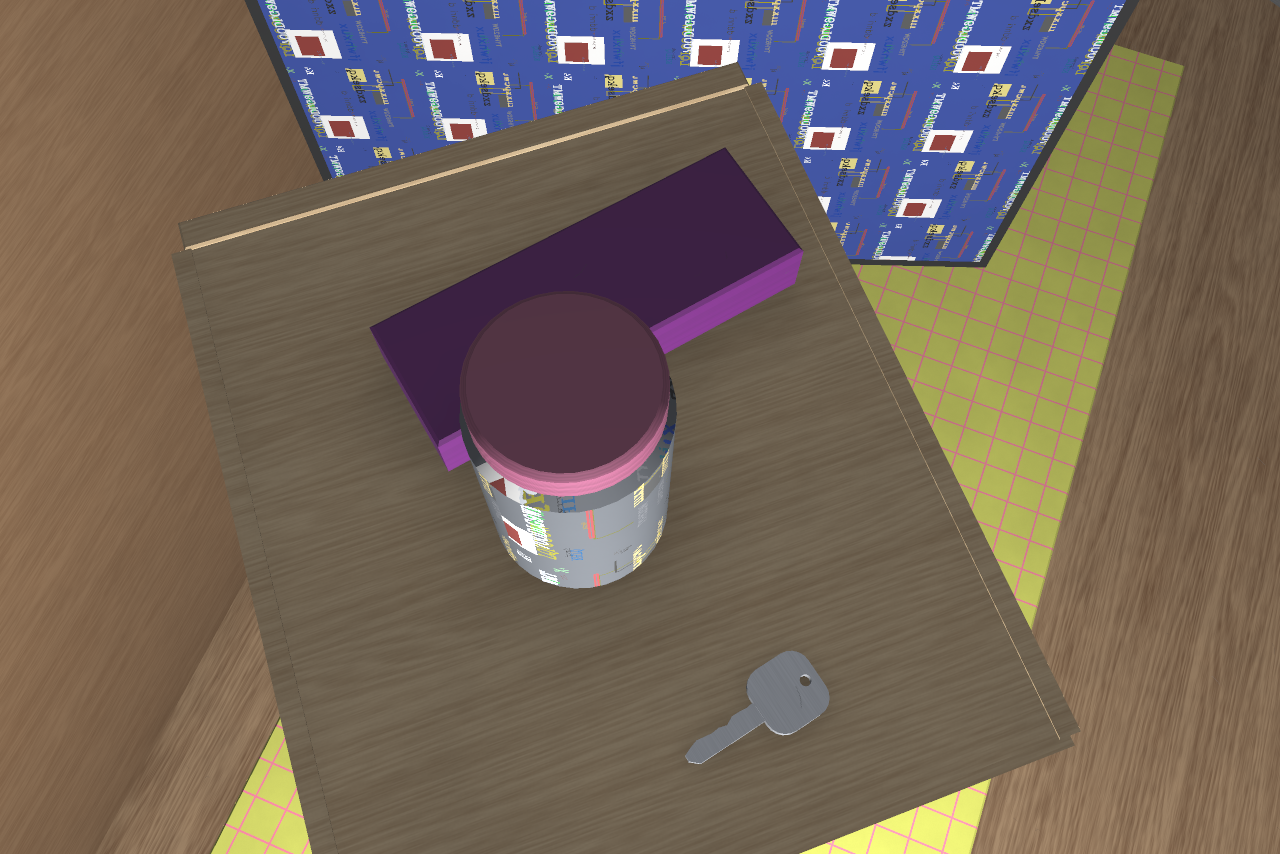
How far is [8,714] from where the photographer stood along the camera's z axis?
1217 millimetres

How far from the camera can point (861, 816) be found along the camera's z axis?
1.220 ft

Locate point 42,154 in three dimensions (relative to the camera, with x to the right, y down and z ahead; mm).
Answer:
(-513, -234, 968)

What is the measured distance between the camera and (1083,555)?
169.4 centimetres

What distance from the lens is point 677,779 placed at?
37.6 cm

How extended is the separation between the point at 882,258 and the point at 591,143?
62.5 cm

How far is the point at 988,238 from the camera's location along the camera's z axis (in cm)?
100.9

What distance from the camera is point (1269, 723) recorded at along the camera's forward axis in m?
1.603

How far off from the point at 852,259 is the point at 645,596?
0.712m

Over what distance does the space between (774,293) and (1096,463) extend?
146.6cm

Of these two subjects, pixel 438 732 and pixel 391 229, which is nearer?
pixel 438 732

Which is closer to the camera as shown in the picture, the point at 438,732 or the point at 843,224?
the point at 438,732

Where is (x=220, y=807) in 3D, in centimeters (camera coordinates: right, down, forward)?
(-57.7, 52.3, 155.0)

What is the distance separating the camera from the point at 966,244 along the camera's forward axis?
3.342 feet

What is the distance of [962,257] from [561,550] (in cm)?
78.6

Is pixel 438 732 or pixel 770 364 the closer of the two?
pixel 438 732

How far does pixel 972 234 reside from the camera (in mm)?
1003
